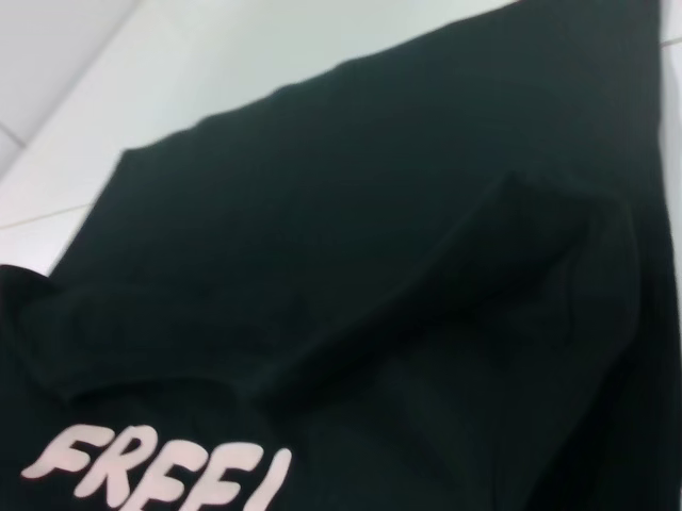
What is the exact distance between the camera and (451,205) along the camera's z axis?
36.7cm

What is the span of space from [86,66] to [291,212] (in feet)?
2.610

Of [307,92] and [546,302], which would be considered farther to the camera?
[307,92]

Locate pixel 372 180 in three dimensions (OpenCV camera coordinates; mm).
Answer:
(16, -50, 416)

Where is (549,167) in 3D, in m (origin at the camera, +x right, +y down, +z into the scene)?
(0.105, -0.047, 0.338)

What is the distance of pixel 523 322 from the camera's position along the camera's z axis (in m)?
0.287

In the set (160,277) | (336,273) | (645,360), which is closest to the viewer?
(645,360)

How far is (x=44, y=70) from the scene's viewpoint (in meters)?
1.011

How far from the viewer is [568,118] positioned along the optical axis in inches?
14.19

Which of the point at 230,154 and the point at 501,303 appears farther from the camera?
the point at 230,154

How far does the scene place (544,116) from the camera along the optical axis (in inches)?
14.65

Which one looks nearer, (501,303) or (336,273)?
(501,303)

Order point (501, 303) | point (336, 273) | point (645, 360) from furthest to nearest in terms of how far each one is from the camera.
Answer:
point (336, 273), point (501, 303), point (645, 360)

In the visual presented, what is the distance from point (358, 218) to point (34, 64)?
2.679 ft

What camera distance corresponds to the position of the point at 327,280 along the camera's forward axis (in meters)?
0.381

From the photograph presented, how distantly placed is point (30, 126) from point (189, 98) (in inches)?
15.80

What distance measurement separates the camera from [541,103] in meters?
0.380

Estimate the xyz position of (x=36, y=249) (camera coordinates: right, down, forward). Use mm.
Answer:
(-327, -8, 686)

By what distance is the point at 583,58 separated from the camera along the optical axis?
38.8 cm

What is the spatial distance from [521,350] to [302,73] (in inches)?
16.01

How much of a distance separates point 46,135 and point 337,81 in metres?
0.639

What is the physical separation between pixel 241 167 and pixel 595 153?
0.898 ft

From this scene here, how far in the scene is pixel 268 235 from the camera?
43.7 centimetres
